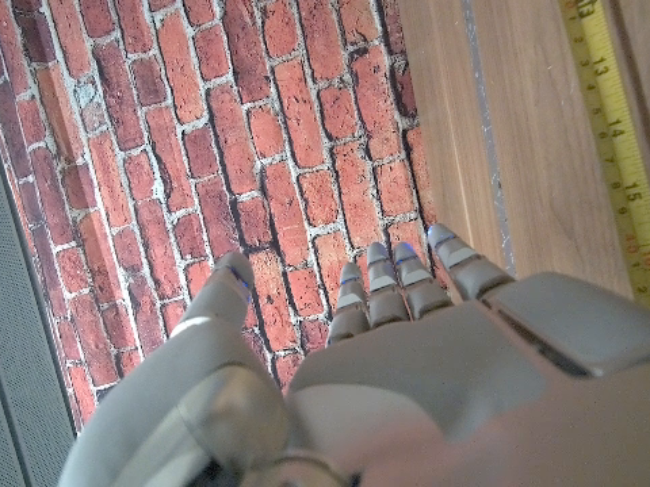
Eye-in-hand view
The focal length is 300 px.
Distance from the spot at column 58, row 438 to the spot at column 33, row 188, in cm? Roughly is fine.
112
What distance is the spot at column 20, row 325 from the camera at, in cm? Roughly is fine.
118
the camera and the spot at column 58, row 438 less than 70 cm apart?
nope
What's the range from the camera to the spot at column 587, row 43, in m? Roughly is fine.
0.13
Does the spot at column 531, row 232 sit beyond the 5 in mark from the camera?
yep
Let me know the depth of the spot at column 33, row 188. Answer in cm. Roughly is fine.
64
